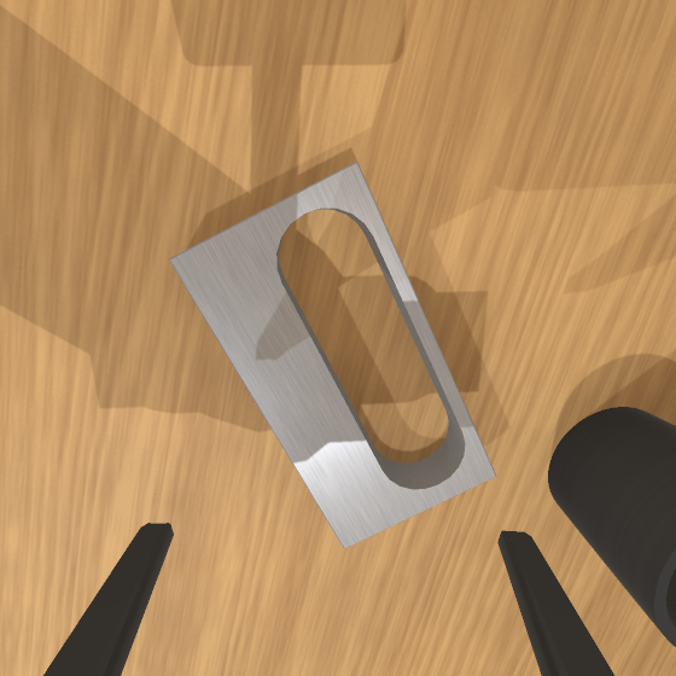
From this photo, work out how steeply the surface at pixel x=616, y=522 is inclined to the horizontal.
87 degrees
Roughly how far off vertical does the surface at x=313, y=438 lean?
90 degrees
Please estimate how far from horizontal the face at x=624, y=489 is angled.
87 degrees
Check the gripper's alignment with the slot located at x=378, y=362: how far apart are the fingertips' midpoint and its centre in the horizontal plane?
1.3 inches
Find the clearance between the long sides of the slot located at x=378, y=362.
1.3 inches
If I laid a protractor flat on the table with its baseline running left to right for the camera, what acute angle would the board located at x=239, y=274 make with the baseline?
64 degrees
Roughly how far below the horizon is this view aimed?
74 degrees
